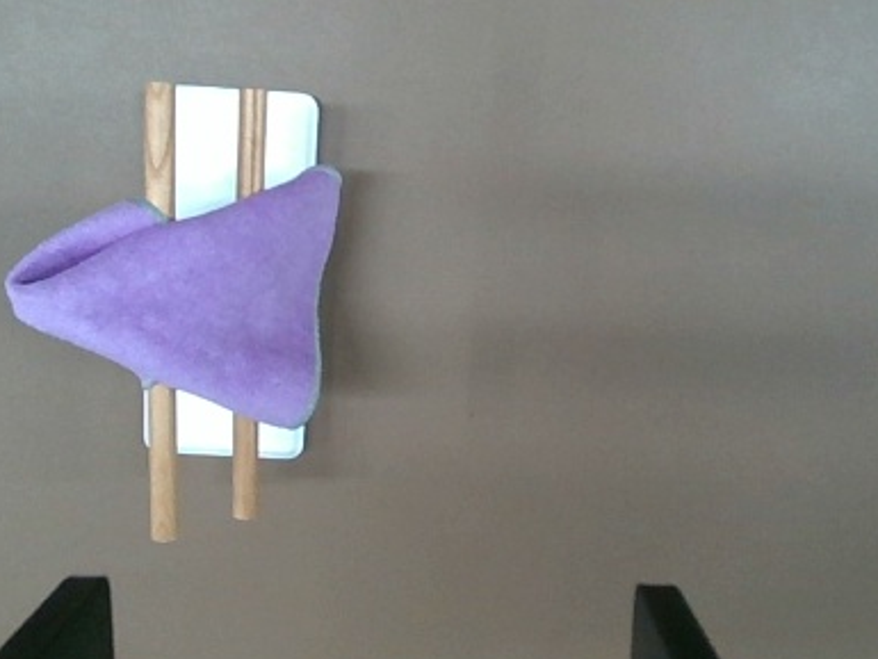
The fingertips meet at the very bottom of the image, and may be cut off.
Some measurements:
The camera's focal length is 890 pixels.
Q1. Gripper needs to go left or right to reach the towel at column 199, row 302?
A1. Relative to the gripper, the towel at column 199, row 302 is on the left.

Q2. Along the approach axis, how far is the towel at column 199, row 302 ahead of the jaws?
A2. To be level with the towel at column 199, row 302, the gripper must still advance 27.3 centimetres.

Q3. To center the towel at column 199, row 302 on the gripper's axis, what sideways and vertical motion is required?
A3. The sideways and vertical offset from the gripper's axis to the towel at column 199, row 302 is 10.4 centimetres left and 3.7 centimetres up.

